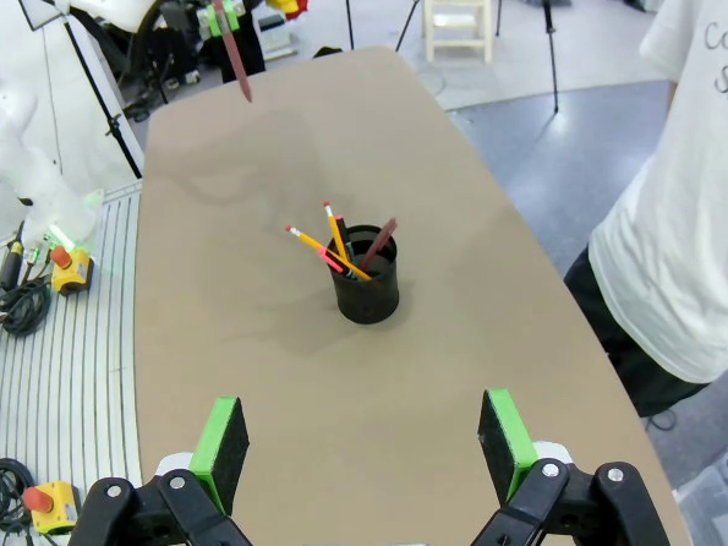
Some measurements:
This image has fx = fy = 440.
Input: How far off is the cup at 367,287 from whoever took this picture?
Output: 50.6 centimetres from the camera.
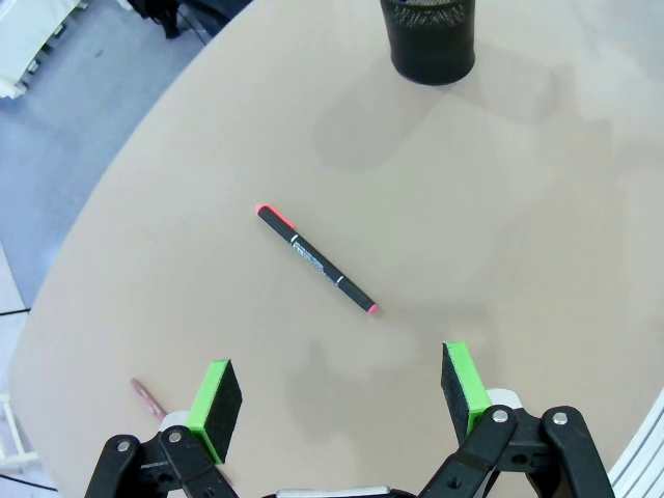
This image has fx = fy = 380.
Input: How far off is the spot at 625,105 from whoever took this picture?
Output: 26.3 centimetres from the camera.
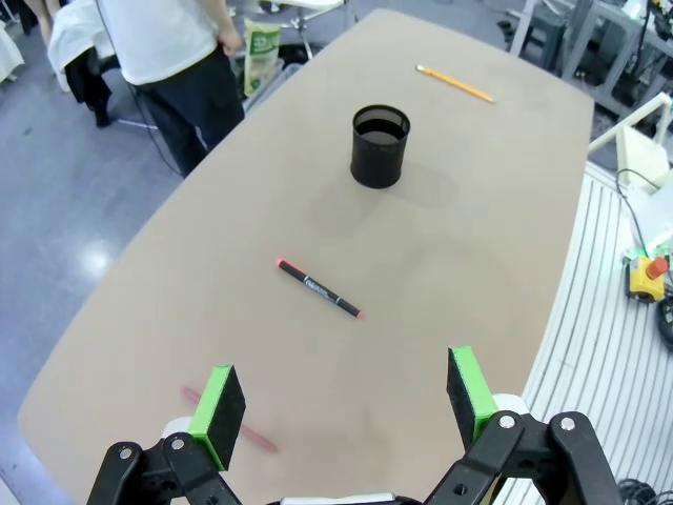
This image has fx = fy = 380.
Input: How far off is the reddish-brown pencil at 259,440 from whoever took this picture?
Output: 42.1 centimetres from the camera.
